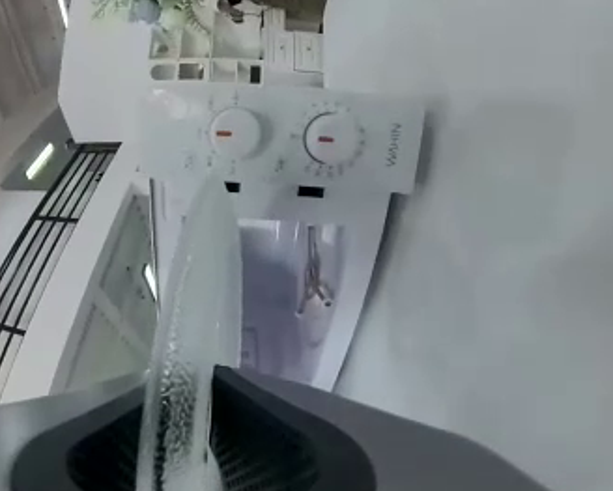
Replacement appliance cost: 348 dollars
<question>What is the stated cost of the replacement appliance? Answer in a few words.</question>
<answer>348 dollars</answer>
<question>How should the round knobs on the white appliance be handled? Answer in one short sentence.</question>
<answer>Grip a knob lightly by its rim and turn it slowly without pulling on it.</answer>
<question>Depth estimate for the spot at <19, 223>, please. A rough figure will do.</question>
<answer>Close to 2.5 m.</answer>
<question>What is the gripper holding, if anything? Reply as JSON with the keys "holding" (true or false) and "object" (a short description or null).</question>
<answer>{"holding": true, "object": "clear, thin plate seen edge-on"}</answer>
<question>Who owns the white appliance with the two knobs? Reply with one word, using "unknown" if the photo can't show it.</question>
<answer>Unknown</answer>
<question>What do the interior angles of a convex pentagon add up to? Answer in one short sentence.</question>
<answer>They add up to 540 degrees.</answer>
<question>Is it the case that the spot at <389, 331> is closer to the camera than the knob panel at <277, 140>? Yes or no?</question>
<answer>No.</answer>
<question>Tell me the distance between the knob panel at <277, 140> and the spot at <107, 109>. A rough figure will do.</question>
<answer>I'd say 4.2 m.</answer>
